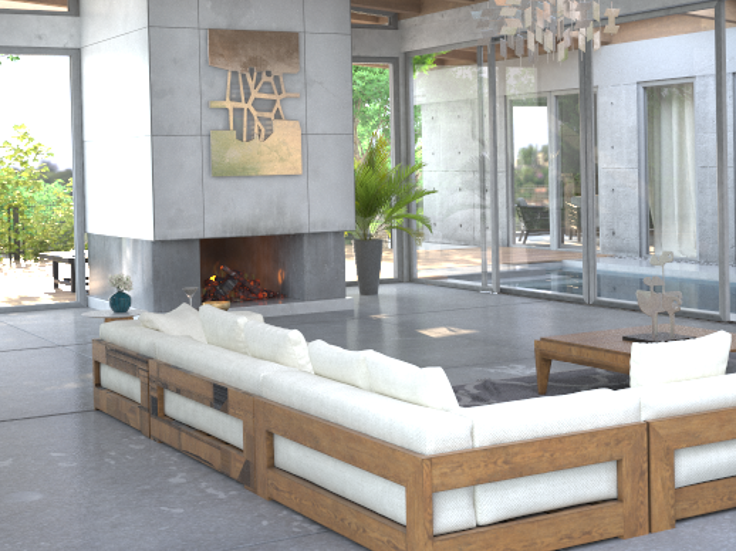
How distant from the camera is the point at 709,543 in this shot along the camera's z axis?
4.60 meters

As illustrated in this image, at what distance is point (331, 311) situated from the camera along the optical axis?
40.0 ft

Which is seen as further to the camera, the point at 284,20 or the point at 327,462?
the point at 284,20

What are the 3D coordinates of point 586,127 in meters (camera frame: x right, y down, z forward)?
(2.12, -1.44, 12.12)

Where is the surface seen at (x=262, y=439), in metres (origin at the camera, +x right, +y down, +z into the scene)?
(-0.44, 0.69, 5.38)

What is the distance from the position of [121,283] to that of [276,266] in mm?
5090

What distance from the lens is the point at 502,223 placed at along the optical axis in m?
13.5

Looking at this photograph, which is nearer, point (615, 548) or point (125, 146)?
point (615, 548)

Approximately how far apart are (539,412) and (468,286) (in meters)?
9.48

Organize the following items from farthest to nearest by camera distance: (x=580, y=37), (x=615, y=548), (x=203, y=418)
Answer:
(x=580, y=37) > (x=203, y=418) > (x=615, y=548)

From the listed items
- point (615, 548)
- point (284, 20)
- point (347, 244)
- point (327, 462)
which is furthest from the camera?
point (347, 244)

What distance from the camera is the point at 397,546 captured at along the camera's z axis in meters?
4.42

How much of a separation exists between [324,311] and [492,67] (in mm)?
3278

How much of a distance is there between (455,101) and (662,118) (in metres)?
3.31

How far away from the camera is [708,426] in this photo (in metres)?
4.85

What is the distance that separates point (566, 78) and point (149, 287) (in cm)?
451

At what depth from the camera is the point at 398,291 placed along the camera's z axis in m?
13.9

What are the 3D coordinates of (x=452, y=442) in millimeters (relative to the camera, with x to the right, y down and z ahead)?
(289, 565, 4321)

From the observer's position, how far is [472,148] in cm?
1372

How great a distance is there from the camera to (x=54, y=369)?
9.06m

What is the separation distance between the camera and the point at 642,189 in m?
11.5

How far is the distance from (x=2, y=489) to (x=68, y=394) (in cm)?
238

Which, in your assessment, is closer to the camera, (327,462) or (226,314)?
(327,462)
